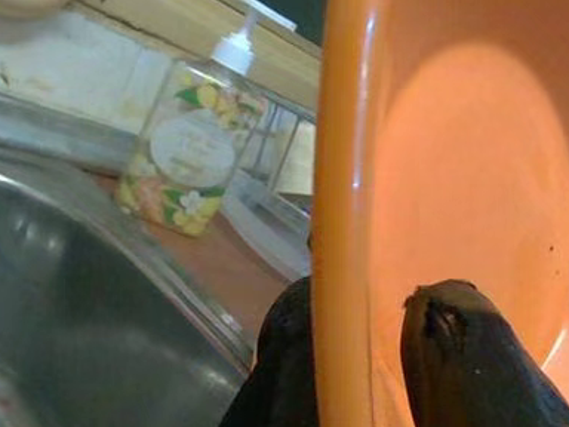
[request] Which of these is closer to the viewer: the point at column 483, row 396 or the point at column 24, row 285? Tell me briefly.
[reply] It's the point at column 483, row 396.
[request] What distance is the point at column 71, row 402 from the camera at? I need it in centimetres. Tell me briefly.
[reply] The camera is 39.3 cm from the point at column 71, row 402.
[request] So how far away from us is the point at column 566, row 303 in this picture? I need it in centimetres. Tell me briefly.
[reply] Depth: 14.6 cm.
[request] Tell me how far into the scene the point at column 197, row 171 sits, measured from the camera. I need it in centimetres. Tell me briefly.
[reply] Close to 45.4 cm.
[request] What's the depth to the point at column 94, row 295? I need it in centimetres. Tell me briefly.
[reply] Close to 38.9 cm.
